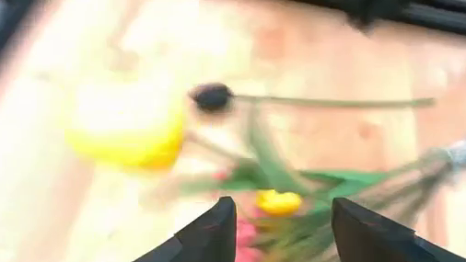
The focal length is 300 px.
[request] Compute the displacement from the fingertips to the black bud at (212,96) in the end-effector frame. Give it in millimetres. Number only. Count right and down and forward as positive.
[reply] (-64, -14, +249)
